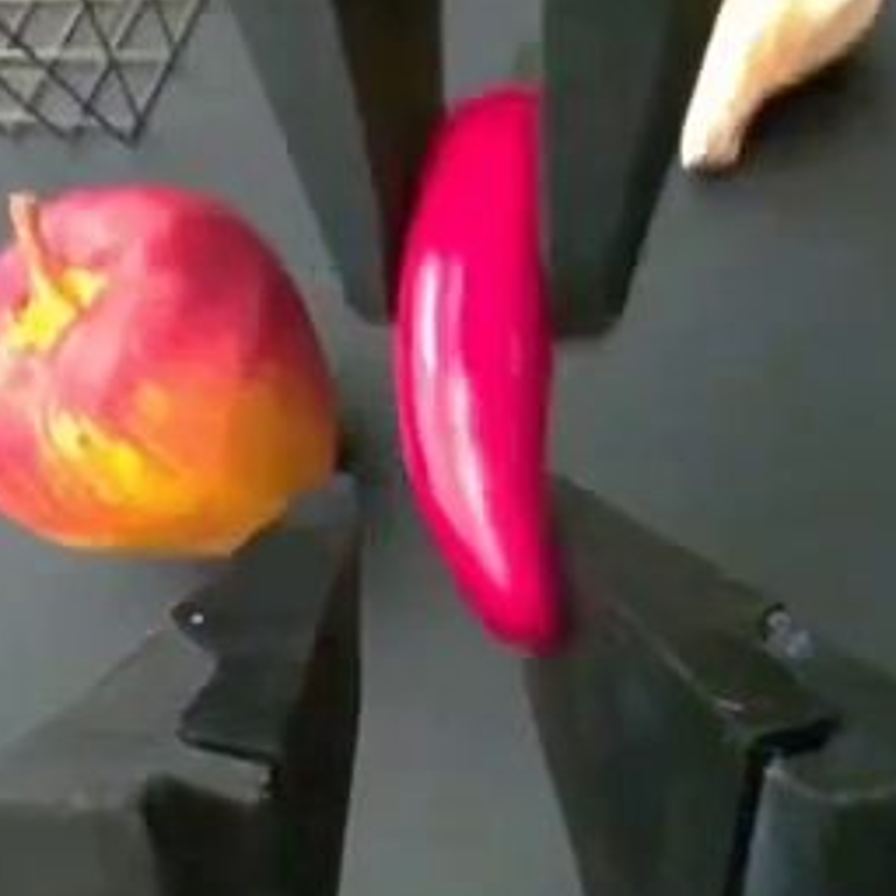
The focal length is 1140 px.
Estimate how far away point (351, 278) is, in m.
0.10
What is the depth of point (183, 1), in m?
0.39
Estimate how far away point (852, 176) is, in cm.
26.3
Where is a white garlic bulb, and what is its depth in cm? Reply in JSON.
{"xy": [768, 1], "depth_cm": 25.6}
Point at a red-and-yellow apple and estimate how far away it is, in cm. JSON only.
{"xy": [145, 372], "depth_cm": 20.7}
